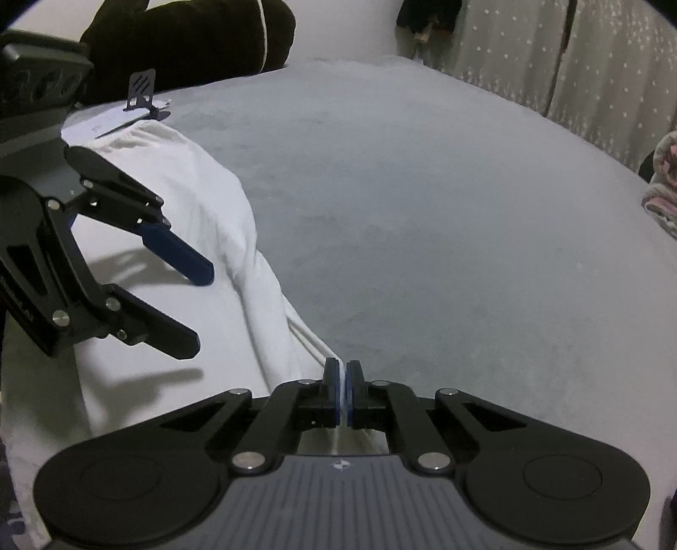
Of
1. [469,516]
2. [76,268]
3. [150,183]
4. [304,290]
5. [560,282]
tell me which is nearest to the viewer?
[469,516]

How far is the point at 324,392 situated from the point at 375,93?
0.728 meters

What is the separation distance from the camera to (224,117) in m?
0.432

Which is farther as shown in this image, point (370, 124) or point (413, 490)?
point (370, 124)

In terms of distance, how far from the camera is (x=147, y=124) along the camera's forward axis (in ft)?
1.073

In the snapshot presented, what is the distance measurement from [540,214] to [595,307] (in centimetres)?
14.5

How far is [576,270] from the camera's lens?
0.790 feet

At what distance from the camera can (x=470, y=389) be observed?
0.155 metres

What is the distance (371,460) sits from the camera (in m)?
0.054

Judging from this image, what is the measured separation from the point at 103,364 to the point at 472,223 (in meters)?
0.309

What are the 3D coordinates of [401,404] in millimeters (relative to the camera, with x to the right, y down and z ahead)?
(18, 33, 88)

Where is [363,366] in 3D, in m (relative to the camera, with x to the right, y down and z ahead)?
(0.012, 0.038, 0.161)

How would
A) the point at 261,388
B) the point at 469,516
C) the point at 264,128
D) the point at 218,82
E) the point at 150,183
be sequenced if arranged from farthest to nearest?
the point at 218,82
the point at 264,128
the point at 150,183
the point at 261,388
the point at 469,516

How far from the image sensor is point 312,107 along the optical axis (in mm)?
490

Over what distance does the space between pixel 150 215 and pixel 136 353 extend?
8.5cm

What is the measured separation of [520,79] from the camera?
5.386ft

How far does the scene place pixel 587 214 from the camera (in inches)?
13.39

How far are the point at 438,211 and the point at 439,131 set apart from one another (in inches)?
11.32

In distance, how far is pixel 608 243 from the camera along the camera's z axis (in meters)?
0.294

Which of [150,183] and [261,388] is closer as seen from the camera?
[261,388]

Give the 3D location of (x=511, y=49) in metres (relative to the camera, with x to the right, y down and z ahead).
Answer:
(1.282, -1.828, 1.540)

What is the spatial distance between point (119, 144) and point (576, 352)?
542 mm

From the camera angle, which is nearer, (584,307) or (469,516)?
(469,516)
